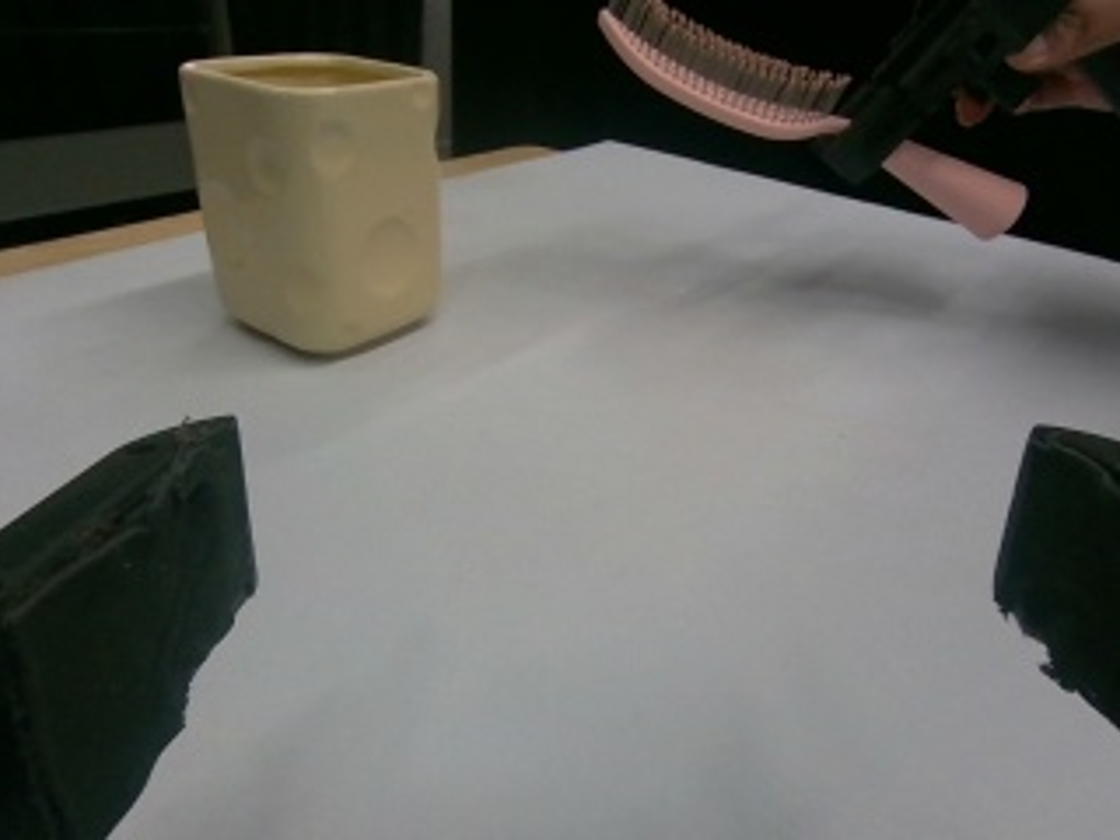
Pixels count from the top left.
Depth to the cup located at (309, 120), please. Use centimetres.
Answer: The cup located at (309, 120) sits about 27.1 cm away.
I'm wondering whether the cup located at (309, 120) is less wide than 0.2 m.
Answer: yes
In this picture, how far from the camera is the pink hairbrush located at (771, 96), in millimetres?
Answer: Approximately 357 mm.
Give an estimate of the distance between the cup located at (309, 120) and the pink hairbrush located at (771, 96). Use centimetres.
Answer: It's about 21.3 cm.
